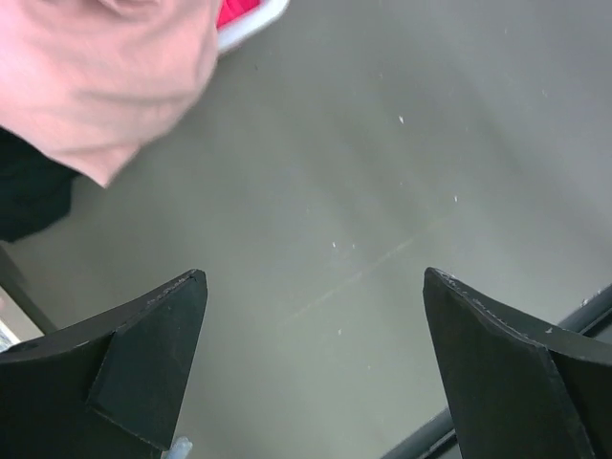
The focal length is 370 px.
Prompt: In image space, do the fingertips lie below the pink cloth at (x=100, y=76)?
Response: yes

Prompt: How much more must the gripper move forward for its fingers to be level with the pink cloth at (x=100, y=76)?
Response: 9.1 cm

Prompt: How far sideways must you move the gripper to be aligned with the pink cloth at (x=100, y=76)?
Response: 10.4 cm left

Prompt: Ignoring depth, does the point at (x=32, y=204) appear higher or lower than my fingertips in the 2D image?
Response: higher

